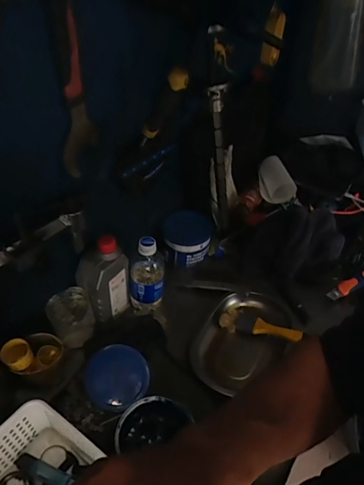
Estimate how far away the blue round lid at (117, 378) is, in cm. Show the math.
Edge pixels: (117, 344), (116, 412)
Real span: about 10.9 cm
Apparent span = sqrt((117 - 116)^2 + (412 - 344)^2) = 68 px
Focal length: about 390 px
Depth = focal length * real span / apparent span = 390 * 10.9 / 68 = 62.5 cm
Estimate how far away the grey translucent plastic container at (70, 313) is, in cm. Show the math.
Edge pixels: (57, 293), (82, 346)
Real span: about 9.9 cm
Apparent span = sqrt((82 - 57)^2 + (346 - 293)^2) = 59 px
Depth = focal length * real span / apparent span = 390 * 9.9 / 59 = 65.4 cm
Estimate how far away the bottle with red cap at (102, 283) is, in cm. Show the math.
Edge pixels: (101, 235), (101, 322)
Real span: about 15.0 cm
Apparent span = 322 - 235 = 87 px
Depth = focal length * real span / apparent span = 390 * 15.0 / 87 = 67.2 cm
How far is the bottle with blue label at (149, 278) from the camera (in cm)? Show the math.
Edge pixels: (147, 236), (147, 311)
Real span: about 13.7 cm
Apparent span = 311 - 236 = 75 px
Depth = focal length * real span / apparent span = 390 * 13.7 / 75 = 71.2 cm
